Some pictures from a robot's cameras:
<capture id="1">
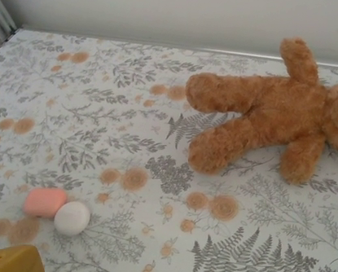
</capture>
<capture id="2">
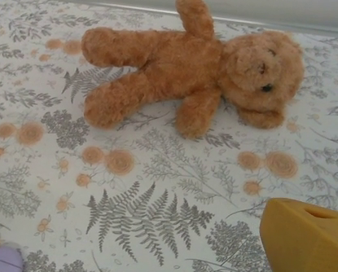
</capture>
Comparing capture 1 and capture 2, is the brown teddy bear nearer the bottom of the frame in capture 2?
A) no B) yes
A
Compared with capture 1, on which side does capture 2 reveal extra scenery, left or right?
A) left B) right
B
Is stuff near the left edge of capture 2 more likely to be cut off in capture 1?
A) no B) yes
A
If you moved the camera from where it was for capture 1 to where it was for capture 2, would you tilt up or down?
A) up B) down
B
